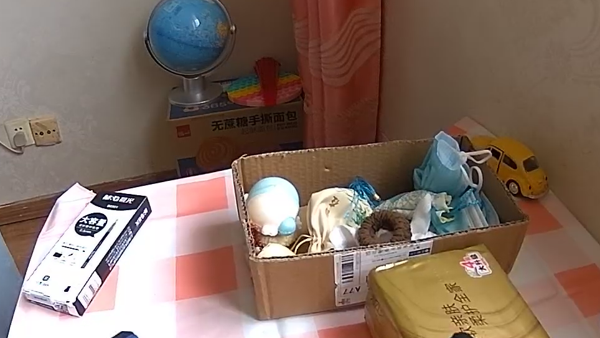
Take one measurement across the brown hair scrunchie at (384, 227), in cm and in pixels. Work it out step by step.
Actual size ≈ 4.3 cm
Opposite edges: (358, 229), (410, 224)
Size in pixels = sqrt((410 - 358)^2 + (229 - 224)^2) = 52 px
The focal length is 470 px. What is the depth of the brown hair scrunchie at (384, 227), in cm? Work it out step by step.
Depth = focal length * actual size / size in pixels = 470 * 4.3 / 52 = 38.9 cm
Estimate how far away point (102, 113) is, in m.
1.244
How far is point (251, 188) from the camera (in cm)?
43.1
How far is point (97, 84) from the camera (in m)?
1.187
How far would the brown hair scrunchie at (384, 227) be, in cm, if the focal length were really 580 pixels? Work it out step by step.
Depth = focal length * actual size / size in pixels = 580 * 4.3 / 52 = 48.0 cm
